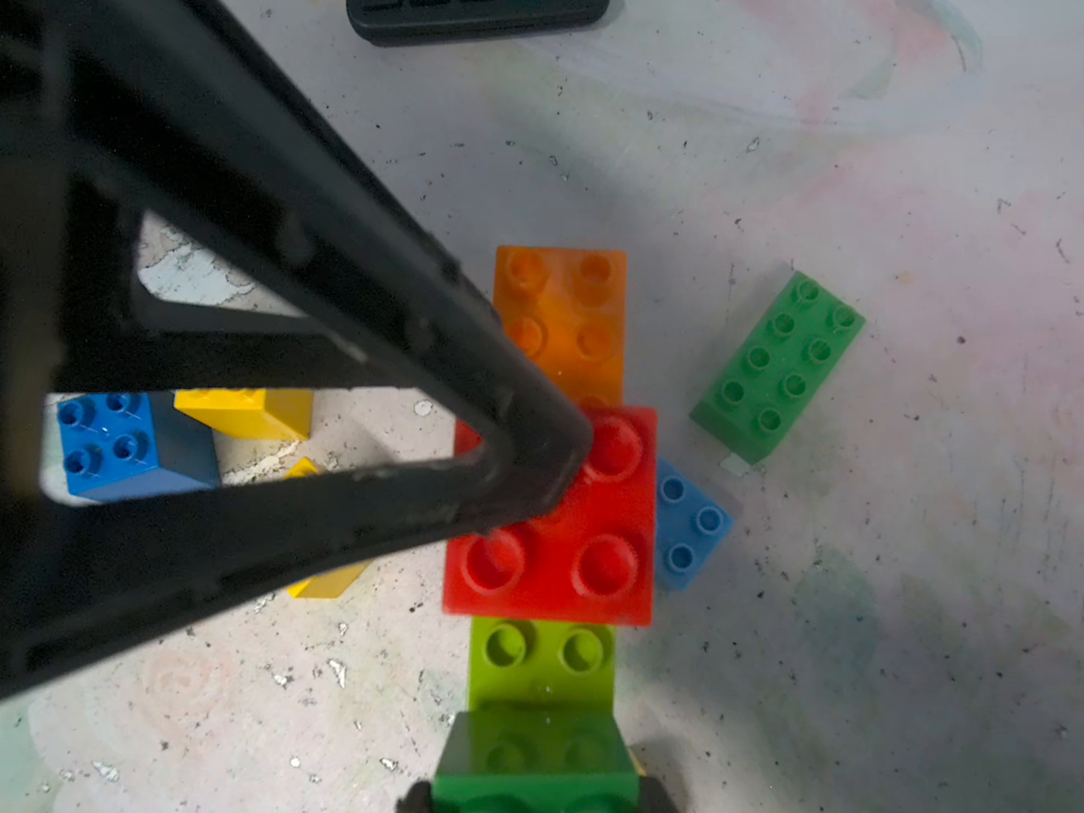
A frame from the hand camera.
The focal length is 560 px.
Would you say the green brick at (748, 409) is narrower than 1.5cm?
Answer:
No.
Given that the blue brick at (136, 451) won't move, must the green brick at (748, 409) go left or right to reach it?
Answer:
Left.
